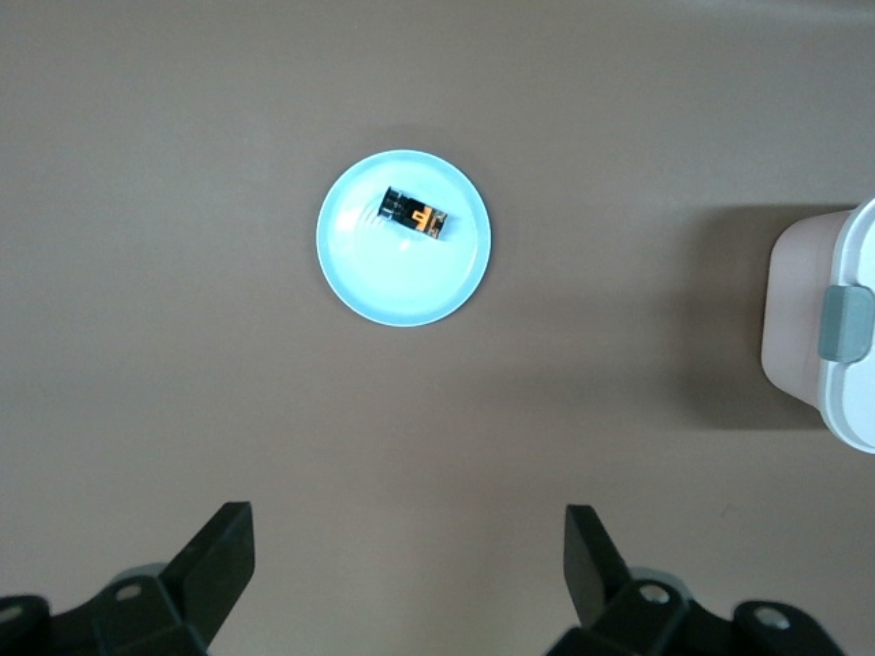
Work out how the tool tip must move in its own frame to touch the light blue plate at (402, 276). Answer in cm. 3 cm to the left / 9 cm up / 43 cm forward
